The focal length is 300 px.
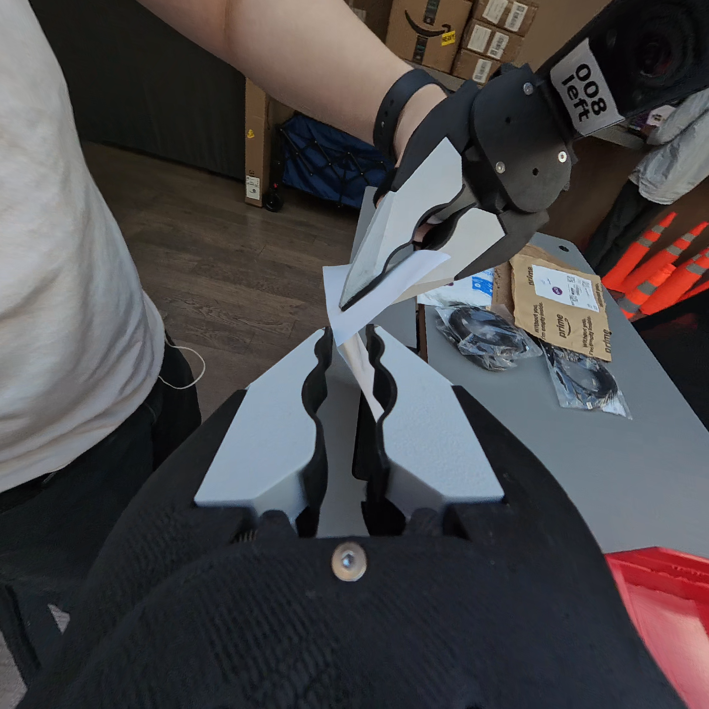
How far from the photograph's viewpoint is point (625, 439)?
0.527m

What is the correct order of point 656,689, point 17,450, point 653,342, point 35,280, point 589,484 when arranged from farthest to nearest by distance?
point 653,342 → point 589,484 → point 17,450 → point 35,280 → point 656,689

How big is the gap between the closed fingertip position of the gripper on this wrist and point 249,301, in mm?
1726

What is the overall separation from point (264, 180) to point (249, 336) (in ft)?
4.844

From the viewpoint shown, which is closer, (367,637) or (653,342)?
(367,637)

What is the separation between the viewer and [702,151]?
69.18 inches

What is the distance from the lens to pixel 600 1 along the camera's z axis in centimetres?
301.6

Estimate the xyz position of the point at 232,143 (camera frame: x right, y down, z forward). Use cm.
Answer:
(-98.1, -169.8, 239.8)

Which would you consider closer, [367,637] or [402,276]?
[367,637]

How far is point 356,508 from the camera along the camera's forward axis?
0.362m

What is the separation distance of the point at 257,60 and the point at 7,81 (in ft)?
0.608

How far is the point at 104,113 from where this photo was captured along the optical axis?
2327mm

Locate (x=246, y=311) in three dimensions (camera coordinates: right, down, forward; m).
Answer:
(-0.614, -0.244, 1.685)

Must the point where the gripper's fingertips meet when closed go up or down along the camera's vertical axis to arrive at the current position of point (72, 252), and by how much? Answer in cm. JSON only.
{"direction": "up", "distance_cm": 7.1}

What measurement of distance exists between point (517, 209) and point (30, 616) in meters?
1.405

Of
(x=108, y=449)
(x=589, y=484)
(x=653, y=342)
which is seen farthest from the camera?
(x=653, y=342)

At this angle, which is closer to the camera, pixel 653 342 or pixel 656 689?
pixel 656 689

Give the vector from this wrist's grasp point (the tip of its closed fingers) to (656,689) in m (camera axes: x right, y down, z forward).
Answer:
(0.043, 0.059, -0.112)

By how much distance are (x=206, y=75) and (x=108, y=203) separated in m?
1.134

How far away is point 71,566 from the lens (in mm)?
398

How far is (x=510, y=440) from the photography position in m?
0.077

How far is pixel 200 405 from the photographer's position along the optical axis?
50.80 inches

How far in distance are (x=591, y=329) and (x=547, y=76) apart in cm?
65.7

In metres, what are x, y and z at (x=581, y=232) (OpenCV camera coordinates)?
(2.132, -1.145, 2.799)

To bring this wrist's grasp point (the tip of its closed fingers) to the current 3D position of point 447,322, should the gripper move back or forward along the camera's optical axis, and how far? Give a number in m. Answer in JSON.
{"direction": "forward", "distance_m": 0.433}

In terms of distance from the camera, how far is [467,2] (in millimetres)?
1765

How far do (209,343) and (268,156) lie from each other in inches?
65.35
